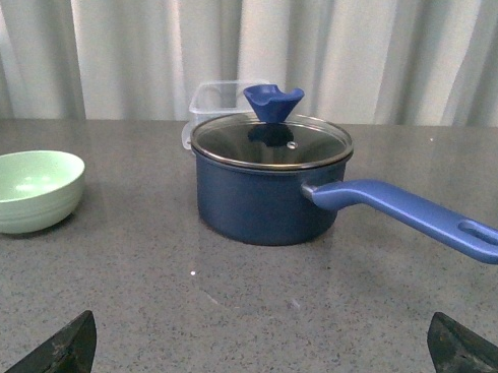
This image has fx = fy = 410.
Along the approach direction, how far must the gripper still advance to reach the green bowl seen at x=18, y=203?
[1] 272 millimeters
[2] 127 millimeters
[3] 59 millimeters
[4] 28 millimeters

1

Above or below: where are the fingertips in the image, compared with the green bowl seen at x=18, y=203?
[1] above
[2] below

2

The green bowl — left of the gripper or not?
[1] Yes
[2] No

1

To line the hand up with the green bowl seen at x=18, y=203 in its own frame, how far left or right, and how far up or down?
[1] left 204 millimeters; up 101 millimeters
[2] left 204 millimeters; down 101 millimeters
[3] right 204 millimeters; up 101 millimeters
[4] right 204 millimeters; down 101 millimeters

2

